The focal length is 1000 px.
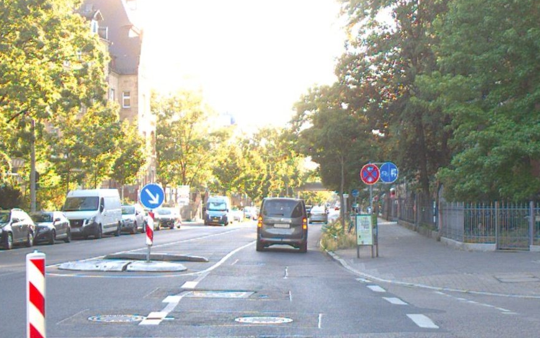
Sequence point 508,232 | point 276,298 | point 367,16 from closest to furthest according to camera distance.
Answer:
point 276,298
point 508,232
point 367,16

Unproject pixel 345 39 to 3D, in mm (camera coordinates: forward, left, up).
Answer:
(45740, -3413, 5611)

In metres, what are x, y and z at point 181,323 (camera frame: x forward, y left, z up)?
(13.04, 1.15, -1.91)

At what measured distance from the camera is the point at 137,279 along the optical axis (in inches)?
830

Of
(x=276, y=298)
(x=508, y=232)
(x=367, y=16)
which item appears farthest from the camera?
(x=367, y=16)

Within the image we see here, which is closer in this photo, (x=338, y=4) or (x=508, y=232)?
(x=508, y=232)

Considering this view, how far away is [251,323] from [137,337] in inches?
71.3

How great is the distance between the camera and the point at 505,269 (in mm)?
22339

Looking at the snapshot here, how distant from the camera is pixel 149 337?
1175 cm

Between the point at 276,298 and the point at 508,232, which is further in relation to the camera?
the point at 508,232

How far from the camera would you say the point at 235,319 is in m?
13.6

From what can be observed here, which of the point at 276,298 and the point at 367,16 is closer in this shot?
the point at 276,298

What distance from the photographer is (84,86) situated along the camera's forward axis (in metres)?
43.9

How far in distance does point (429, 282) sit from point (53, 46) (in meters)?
26.3

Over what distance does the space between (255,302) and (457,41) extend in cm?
1910

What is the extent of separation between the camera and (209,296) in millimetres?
17501

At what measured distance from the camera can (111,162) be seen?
202 feet

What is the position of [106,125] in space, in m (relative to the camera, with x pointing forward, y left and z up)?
(57.51, 9.32, 2.35)

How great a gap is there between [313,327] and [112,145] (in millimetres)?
44476

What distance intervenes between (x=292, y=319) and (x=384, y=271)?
1129cm

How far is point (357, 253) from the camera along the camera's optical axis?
3269 centimetres

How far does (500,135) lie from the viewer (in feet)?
106

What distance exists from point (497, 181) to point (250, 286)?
762 inches
